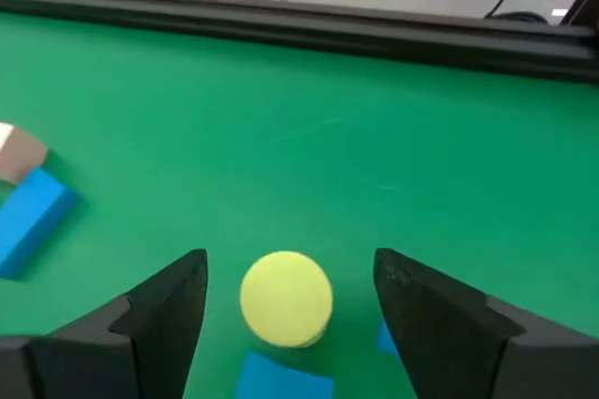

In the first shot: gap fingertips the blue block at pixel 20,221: 16.6 cm
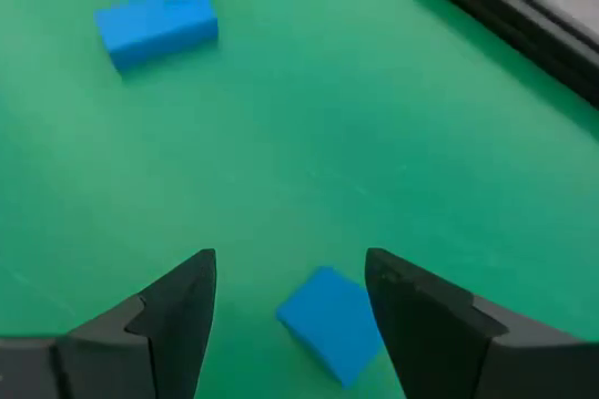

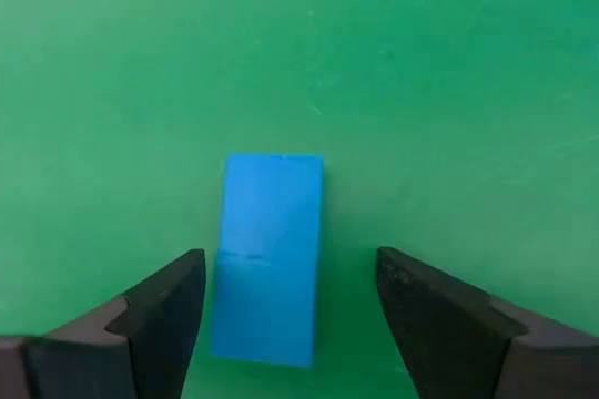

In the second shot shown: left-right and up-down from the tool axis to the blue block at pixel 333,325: 2.1 cm right, then 4.0 cm down
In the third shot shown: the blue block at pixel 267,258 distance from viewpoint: 10.3 cm
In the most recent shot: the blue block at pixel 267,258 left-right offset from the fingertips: 0.7 cm left
